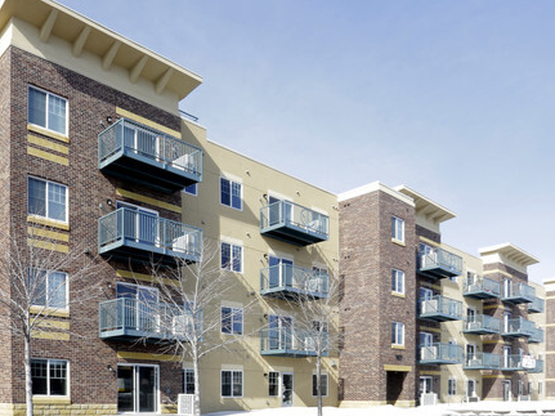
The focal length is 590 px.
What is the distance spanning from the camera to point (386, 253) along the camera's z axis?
3680cm

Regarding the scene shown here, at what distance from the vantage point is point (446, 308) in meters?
42.2

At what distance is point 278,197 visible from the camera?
33.8 meters

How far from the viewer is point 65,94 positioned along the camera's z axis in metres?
22.4

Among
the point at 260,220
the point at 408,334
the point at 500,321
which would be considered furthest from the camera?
the point at 500,321

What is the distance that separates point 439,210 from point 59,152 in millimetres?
30439

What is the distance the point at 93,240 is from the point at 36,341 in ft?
14.8

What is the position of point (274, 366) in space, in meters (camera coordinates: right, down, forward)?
(-0.17, 8.46, 31.64)

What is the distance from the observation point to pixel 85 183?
2274 centimetres

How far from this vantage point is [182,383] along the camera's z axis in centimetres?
2564

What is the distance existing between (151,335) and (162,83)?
11266mm

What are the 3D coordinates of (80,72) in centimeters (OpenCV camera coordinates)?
(-798, -548, 2320)

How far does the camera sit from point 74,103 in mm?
22719

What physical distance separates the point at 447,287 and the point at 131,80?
1243 inches

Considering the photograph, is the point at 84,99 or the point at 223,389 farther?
the point at 223,389

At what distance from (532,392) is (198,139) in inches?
1863

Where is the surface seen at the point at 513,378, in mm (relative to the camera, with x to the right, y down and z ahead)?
(20983, 15208, 54871)

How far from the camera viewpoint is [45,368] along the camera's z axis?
20.2 m

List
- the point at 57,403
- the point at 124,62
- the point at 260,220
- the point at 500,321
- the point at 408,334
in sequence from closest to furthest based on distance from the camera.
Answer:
the point at 57,403
the point at 124,62
the point at 260,220
the point at 408,334
the point at 500,321

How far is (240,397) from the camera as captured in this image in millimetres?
29308

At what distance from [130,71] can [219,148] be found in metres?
6.96

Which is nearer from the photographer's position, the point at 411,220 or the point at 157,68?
the point at 157,68

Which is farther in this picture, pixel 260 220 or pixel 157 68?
pixel 260 220
